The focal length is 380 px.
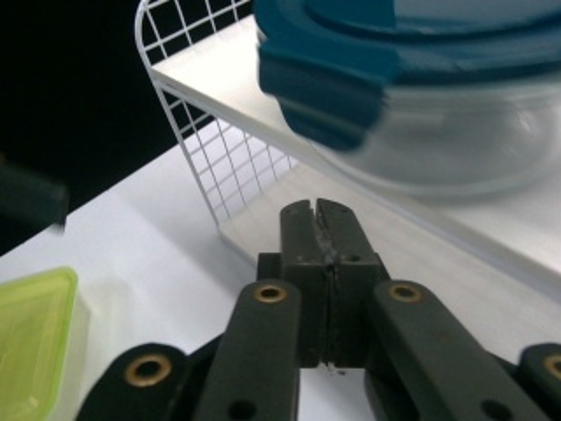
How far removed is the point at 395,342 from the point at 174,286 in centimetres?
36.4

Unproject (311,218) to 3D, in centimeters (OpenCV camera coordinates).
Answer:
(0.9, 0.2, 11.4)

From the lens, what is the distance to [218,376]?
0.05 meters

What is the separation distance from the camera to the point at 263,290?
0.07 m

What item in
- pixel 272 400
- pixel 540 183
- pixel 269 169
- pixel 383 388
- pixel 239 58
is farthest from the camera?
pixel 269 169

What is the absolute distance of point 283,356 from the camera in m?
0.06

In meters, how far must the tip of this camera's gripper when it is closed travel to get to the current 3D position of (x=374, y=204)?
0.31

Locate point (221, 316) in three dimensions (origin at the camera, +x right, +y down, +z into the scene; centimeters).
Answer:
(-5.6, 10.2, 36.5)

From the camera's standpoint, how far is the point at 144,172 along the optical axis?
54.0cm

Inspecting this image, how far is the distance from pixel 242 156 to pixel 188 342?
26.5cm

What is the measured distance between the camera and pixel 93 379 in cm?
34.2

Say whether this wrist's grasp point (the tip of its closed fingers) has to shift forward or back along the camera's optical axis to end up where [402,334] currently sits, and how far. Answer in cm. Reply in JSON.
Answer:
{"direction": "back", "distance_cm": 5.1}

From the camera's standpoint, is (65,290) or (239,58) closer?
(239,58)

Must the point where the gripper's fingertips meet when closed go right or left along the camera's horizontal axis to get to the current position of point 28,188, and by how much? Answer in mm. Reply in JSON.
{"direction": "left", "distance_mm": 138}

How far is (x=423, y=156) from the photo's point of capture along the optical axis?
0.17m

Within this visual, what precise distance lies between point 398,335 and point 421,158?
0.412 ft

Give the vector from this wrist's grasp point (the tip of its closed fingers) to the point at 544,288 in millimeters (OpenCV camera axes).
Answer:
(82, 20, 18)

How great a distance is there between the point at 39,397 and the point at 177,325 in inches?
4.70

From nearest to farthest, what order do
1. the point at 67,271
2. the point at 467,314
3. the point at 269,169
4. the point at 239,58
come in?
the point at 239,58, the point at 467,314, the point at 67,271, the point at 269,169

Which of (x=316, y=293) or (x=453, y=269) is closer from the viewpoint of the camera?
(x=316, y=293)

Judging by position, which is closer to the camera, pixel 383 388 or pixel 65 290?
pixel 383 388

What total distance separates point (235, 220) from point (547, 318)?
0.30 meters

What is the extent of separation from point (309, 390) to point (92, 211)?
36.6 centimetres

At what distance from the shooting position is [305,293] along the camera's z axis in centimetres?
8.2

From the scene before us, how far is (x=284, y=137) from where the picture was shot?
0.20 m

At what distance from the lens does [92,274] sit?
427 mm

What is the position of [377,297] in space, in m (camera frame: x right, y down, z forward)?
(0.018, 0.016, 0.072)
